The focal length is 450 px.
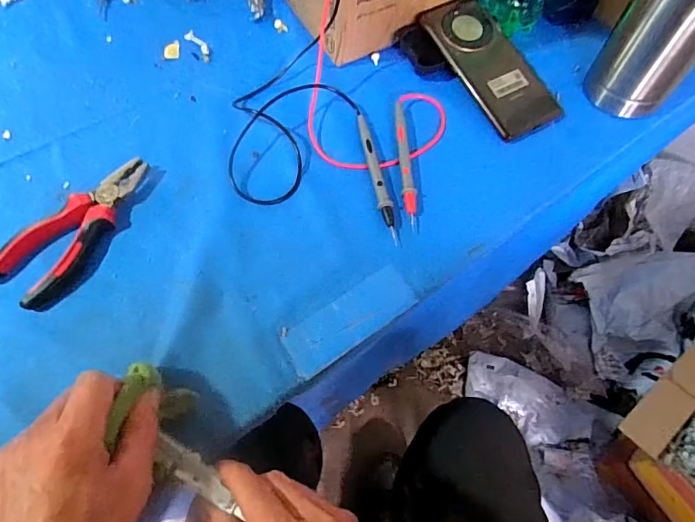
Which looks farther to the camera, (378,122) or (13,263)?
(378,122)

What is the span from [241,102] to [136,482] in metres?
0.364

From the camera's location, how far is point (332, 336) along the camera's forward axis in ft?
1.194

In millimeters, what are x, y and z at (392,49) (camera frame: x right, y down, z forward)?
(51, -240, 516)

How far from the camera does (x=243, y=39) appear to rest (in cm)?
52.8

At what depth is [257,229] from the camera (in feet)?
1.334

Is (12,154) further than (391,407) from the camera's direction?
No

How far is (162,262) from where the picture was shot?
39.2cm

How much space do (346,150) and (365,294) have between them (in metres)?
0.158

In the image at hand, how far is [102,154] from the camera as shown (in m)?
0.447

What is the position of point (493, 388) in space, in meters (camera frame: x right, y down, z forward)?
(0.303, 0.266, 0.956)

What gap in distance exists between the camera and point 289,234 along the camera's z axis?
0.407 m

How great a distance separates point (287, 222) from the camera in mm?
412

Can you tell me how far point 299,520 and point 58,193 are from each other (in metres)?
0.369

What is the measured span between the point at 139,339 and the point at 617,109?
1.696 feet

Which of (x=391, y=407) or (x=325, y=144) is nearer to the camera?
(x=325, y=144)

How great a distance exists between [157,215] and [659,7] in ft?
1.584

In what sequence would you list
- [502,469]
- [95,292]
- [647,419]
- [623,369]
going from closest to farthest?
[95,292], [502,469], [647,419], [623,369]

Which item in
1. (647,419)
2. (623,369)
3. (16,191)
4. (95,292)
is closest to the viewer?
(95,292)

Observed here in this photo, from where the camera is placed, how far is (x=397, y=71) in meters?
0.507

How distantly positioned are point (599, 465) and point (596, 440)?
0.153 ft

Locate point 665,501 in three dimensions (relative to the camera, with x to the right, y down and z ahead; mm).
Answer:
(494, 375, 724)

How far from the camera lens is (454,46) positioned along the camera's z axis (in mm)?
484
